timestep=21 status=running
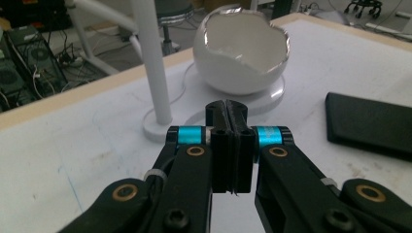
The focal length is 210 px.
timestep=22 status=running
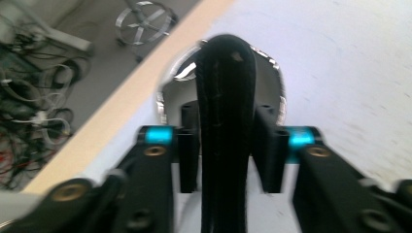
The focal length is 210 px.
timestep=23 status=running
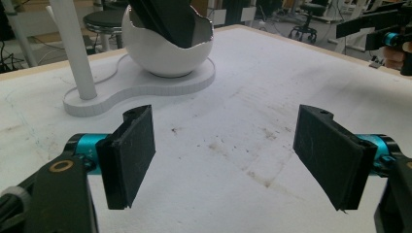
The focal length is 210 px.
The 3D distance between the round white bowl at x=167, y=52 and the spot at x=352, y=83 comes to 363mm.
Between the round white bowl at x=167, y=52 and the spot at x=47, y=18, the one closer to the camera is the round white bowl at x=167, y=52.
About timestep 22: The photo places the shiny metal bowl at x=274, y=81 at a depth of 215mm.
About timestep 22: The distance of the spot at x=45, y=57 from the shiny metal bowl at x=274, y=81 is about 1674mm.
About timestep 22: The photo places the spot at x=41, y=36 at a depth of 1434mm.
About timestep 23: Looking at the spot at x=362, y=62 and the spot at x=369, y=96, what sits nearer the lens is the spot at x=369, y=96.
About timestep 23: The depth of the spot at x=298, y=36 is 2962mm.
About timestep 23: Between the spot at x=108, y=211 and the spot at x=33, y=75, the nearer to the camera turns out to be the spot at x=108, y=211.
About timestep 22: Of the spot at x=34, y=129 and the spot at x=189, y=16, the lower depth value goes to the spot at x=189, y=16.
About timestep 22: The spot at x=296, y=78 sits 298mm from the camera.
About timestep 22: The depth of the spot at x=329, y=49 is 308mm.
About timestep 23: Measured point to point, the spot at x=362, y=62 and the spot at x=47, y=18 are 1856mm apart.
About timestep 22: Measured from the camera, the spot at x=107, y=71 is 1255mm away.
